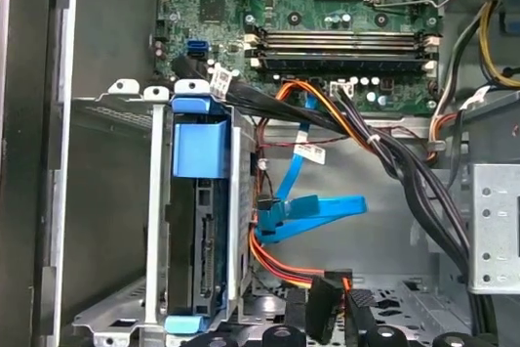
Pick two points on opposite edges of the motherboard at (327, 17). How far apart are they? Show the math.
Actual size ~ 24.2 cm
Endpoints: (158, 17), (438, 17)
Size in pixels = 438 - 158 = 280 px
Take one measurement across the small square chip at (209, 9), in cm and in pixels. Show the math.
Actual size ~ 2.1 cm
Endpoints: (200, 9), (224, 9)
Size in pixels = 224 - 200 = 24 px
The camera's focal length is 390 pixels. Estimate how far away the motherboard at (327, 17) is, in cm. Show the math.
Depth = focal length * actual size / size in pixels = 390 * 24.2 / 280 = 33.7 cm
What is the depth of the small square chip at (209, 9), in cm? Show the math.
Depth = focal length * actual size / size in pixels = 390 * 2.1 / 24 = 34.1 cm
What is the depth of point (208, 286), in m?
0.19
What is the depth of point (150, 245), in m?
0.19
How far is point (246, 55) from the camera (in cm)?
31.4
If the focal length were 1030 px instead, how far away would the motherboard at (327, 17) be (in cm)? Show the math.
Depth = focal length * actual size / size in pixels = 1030 * 24.2 / 280 = 89.0 cm
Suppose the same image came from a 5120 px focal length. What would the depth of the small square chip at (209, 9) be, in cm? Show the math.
Depth = focal length * actual size / size in pixels = 5120 * 2.1 / 24 = 448.0 cm
